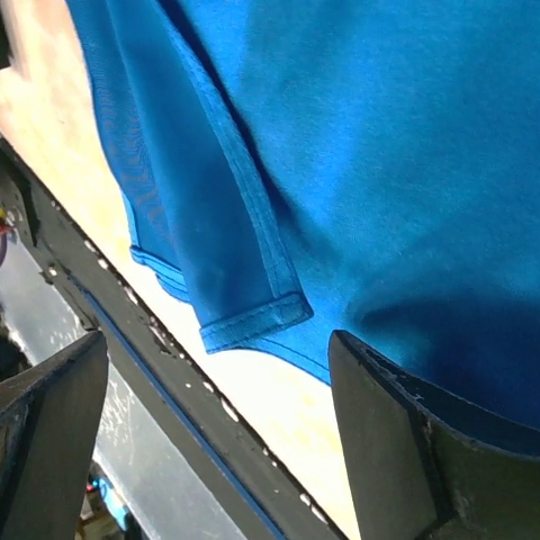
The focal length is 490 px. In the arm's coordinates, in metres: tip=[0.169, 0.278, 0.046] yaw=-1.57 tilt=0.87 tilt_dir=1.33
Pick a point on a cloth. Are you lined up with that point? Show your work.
Cloth: pixel (411, 169)
Going straight down, the gripper lands at: (230, 332)
Gap right in the picture ~ 0.031 m
Gap up in the picture ~ 0.059 m
Picture right, in the arm's axes = (cos(yaw), sin(yaw)) = (cos(-1.57), sin(-1.57)) = (0.001, -1.000)
Picture up, in the arm's axes = (-sin(yaw), cos(yaw)) = (1.000, 0.001)
Move = gap right * picture right + gap up * picture up = 0.031 * (0.001, -1.000) + 0.059 * (1.000, 0.001) = (0.059, -0.031) m
Goal = tip + move = (0.169, 0.278) + (0.059, -0.031) = (0.228, 0.247) m
Distance to move = sqrt(0.059**2 + (-0.031)**2) = 0.067 m
Lined up (within 0.02 m)? 0.067 >= 0.02, so no
